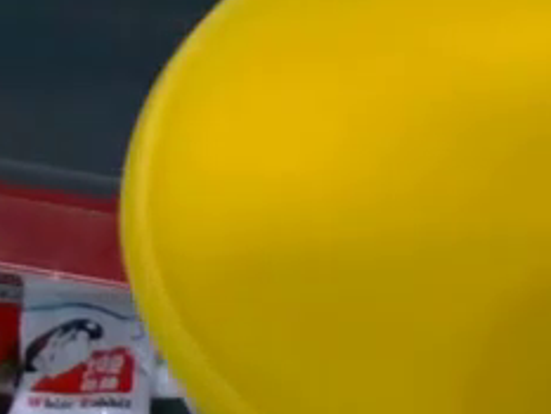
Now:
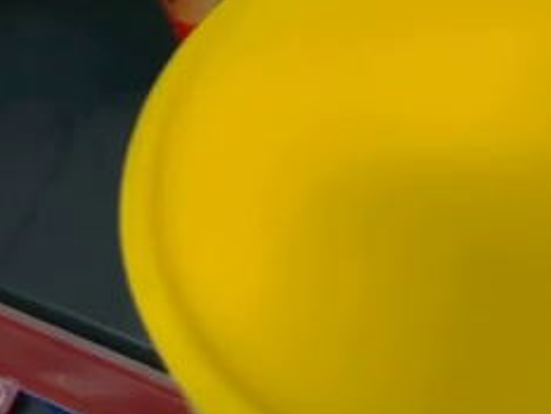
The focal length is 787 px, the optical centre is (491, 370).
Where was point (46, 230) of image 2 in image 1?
out of view
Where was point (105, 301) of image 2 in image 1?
out of view
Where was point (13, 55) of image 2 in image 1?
out of view
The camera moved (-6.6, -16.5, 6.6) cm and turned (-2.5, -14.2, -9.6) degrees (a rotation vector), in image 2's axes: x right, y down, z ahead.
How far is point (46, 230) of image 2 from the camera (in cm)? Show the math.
Same point in image 1: out of view, so can't triangulate
Estimated depth ~ 38.8 cm
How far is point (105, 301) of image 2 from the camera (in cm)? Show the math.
Same point in image 1: out of view, so can't triangulate
Estimated depth ~ 36.2 cm
